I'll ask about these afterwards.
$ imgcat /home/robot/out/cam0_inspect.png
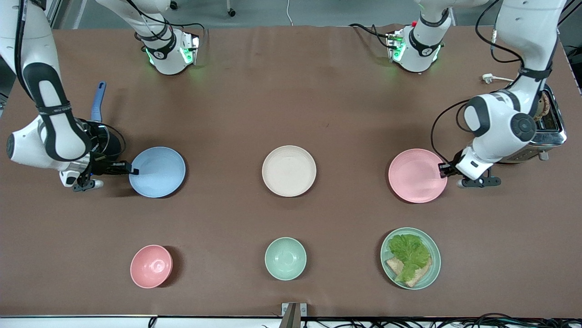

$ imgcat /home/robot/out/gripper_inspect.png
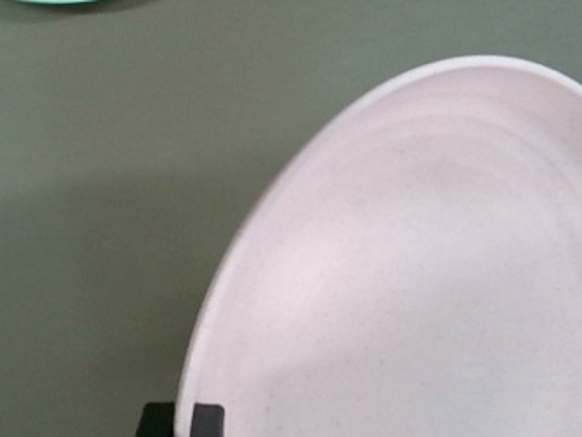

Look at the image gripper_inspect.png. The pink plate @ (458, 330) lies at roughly 22.0 centimeters from the camera.
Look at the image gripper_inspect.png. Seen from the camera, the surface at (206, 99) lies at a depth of 36.3 centimeters.
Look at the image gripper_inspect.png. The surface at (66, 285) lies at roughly 35.1 centimeters from the camera.
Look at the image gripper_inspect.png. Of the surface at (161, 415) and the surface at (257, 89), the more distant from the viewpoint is the surface at (257, 89).
